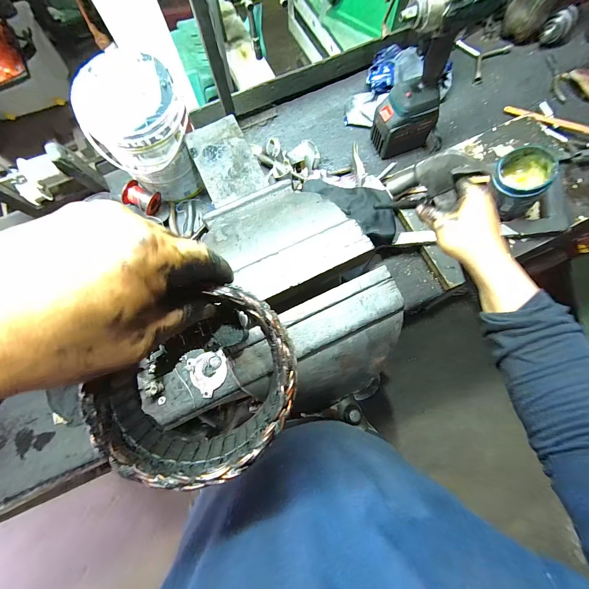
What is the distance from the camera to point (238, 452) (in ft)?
0.611

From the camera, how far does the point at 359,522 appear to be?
213 millimetres

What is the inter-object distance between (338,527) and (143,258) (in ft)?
0.733

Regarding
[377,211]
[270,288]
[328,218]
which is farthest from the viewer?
[377,211]

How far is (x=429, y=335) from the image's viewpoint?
132.7 cm

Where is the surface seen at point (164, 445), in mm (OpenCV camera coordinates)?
(-91, 106, 199)

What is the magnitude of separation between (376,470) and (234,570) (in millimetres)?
148

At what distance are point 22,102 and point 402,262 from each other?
7.961 ft

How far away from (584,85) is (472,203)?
63.9 cm

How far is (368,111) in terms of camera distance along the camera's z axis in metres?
0.684

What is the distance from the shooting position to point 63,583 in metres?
1.167

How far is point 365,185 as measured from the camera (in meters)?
0.573

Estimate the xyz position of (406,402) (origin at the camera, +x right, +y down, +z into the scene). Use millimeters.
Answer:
(548, 530, 1394)

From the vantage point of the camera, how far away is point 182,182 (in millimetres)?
596

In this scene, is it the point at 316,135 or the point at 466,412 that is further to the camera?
the point at 466,412

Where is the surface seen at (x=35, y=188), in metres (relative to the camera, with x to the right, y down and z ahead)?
(-0.510, -0.208, 0.559)

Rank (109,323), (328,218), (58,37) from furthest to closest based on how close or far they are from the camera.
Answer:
1. (58,37)
2. (328,218)
3. (109,323)

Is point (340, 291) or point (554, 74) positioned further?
point (554, 74)

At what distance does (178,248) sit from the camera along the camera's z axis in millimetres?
145

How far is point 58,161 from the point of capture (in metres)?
0.529

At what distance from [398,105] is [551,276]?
1.052 meters

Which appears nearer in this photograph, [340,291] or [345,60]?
[340,291]

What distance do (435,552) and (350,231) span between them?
0.916 feet
